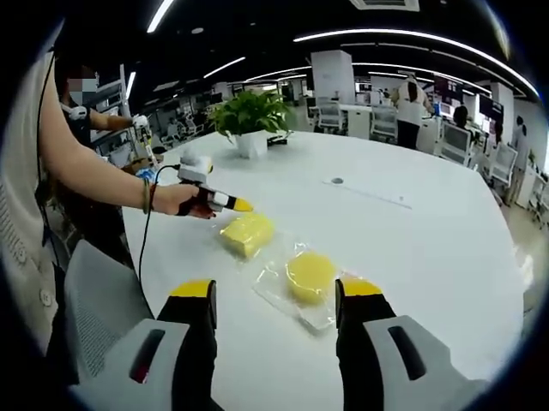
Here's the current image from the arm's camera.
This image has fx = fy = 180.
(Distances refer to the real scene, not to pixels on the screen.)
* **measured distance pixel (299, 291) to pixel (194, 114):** 597 cm
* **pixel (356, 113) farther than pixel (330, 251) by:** 225 cm
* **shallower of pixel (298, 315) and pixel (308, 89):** Pixel (298, 315)
